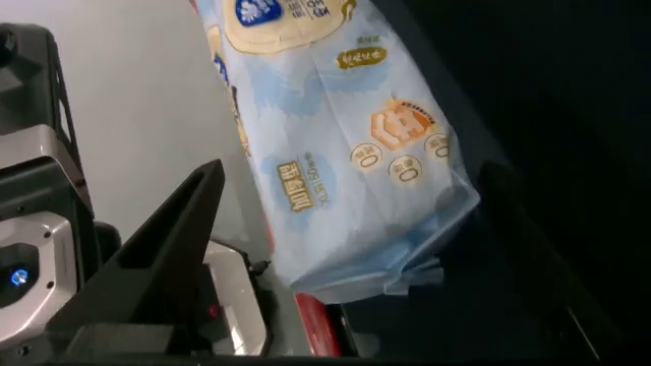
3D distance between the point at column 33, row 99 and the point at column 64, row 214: 17.5 centimetres
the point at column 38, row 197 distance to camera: 39.1 centimetres
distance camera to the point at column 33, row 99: 44.0 centimetres
